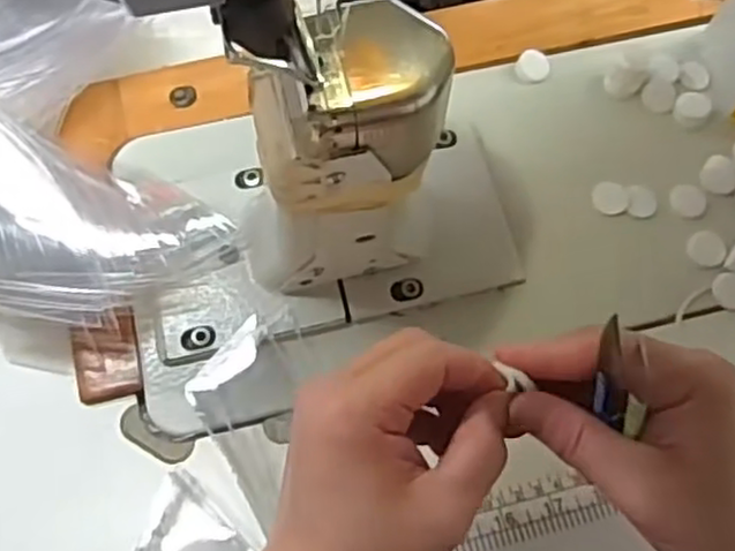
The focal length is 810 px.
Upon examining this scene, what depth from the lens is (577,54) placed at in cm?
48.8

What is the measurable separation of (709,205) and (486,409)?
0.789ft

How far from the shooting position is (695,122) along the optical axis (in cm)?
47.6

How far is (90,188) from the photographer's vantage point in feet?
1.343

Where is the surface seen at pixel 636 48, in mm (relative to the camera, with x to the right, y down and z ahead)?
(161, -136, 475)

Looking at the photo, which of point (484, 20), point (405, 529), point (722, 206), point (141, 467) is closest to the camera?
point (405, 529)

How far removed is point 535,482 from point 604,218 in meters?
0.154

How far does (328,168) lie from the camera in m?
0.307

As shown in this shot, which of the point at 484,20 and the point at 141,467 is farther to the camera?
the point at 484,20

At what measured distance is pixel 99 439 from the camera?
41.6 cm

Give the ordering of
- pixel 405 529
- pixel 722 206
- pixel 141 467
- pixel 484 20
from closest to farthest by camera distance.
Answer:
pixel 405 529
pixel 141 467
pixel 722 206
pixel 484 20

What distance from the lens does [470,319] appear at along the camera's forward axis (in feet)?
1.464

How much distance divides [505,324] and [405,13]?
0.205 meters

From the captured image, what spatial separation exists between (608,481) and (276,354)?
188 mm

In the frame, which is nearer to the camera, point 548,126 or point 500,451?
point 500,451

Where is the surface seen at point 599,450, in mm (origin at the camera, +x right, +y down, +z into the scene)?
(85, 64, 302)

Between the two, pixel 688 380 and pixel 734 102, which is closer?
pixel 688 380

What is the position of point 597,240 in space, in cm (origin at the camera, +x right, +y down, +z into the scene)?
(13.0, -2.0, 45.7)

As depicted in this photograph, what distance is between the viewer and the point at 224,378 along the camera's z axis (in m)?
0.421

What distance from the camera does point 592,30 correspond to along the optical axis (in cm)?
50.8

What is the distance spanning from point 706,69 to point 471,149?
16.1 centimetres

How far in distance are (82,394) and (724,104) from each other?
40.8 cm

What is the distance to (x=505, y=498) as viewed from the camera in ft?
1.327
